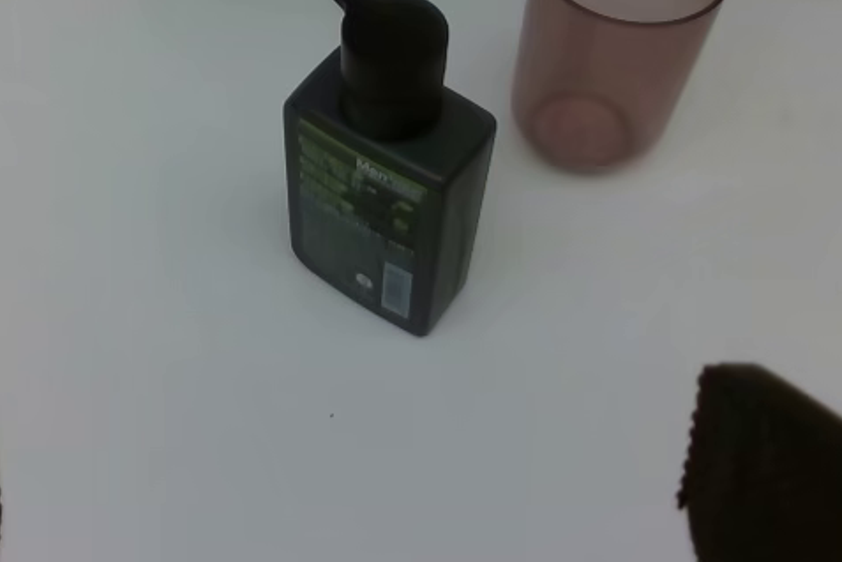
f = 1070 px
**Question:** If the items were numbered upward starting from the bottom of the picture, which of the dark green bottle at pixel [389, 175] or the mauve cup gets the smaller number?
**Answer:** the dark green bottle

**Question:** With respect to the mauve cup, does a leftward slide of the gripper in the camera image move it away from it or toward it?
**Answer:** away from it

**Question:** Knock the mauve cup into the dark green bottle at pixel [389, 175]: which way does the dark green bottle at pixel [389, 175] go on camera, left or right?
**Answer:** left

